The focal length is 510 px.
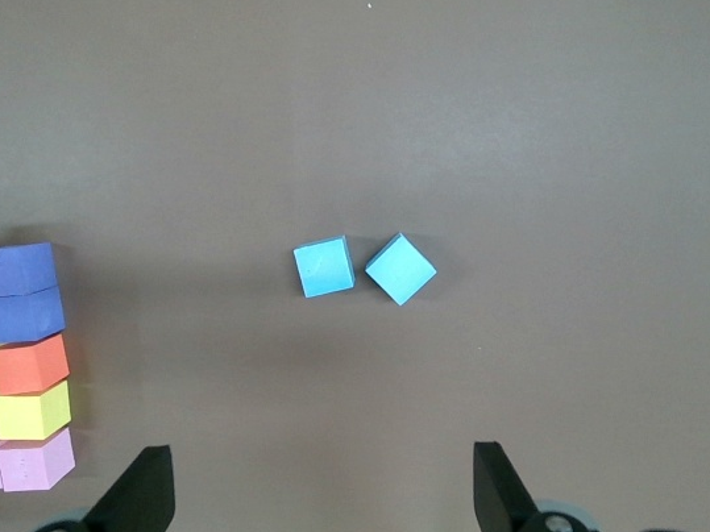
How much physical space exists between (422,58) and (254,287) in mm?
358

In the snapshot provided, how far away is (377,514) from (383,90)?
57.3 cm

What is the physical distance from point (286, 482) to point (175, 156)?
47.1 centimetres

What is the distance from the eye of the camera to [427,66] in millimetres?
619

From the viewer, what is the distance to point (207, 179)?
65.8 cm

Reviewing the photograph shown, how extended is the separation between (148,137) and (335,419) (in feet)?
1.466

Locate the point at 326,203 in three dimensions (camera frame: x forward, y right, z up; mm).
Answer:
(653, -37, 80)

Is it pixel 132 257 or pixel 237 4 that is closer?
pixel 237 4

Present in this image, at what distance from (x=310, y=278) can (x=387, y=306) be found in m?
0.118

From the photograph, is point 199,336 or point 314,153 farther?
point 199,336

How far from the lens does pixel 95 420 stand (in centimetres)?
72.2

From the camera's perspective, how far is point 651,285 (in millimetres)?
642

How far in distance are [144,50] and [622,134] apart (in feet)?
1.974

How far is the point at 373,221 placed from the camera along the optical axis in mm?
653

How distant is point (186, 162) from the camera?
25.84 inches

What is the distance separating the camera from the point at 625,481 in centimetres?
68.4

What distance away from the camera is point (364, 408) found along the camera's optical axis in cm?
69.2

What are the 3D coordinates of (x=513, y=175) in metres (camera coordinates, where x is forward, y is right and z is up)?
(0.633, 0.197, 0.112)

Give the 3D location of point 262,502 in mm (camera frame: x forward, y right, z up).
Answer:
(723, -132, -337)

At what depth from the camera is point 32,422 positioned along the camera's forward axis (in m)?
0.657

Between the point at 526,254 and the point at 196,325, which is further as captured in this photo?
the point at 196,325
